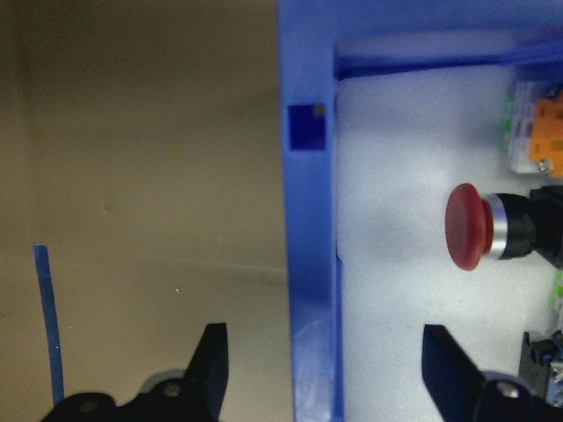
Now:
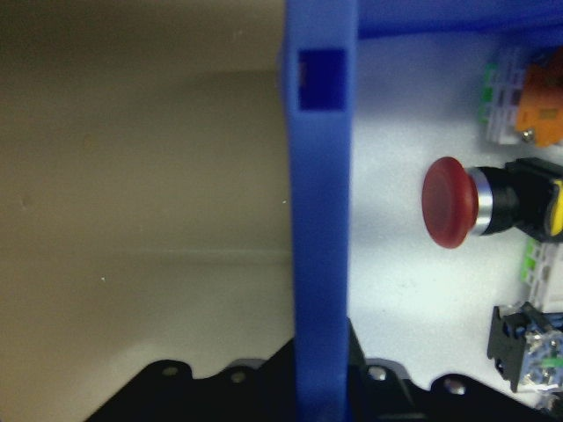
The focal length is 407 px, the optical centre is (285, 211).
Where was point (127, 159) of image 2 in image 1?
[208, 170]
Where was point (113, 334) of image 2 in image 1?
[180, 350]
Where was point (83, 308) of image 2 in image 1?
[152, 320]
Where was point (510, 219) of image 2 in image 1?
moved
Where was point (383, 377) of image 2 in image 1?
on the gripper
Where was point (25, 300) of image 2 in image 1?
[98, 307]
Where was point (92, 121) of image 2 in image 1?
[177, 129]
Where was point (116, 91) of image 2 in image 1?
[203, 98]
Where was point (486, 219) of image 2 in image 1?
moved
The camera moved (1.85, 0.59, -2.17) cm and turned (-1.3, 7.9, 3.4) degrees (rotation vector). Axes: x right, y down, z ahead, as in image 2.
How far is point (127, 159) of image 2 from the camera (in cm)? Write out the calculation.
In image 1: (208, 170)
Lens distortion: small
Corrected for the turn = (208, 170) rotated by (1.3, -7.9, -3.4) degrees = (145, 165)
Disparity in x = 145 - 127 = 18 px
Pixels from centre = 145 - 285 = -140 px
Depth = (focal length * move right - pixels from centre * move ahead) / disparity = (407 * 1.85 - (-140) * (-2.17)) / 18 = (752.95 - 303.8) / 18 = 449.15 / 18 = 25.0 cm
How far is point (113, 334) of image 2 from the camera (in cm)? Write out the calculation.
In image 1: (180, 350)
Lens distortion: small
Corrected for the turn = (180, 350) rotated by (1.3, -7.9, -3.4) degrees = (127, 354)
Disparity in y = 354 - 334 = 20 px
Pixels from centre = 354 - 211 = 143 px
Depth = (focal length * move down - pixels from centre * move ahead) / disparity = (407 * 0.59 - 143 * (-2.17)) / 20 = (240.13 - (-310.31)) / 20 = 550.44 / 20 = 27.5 cm
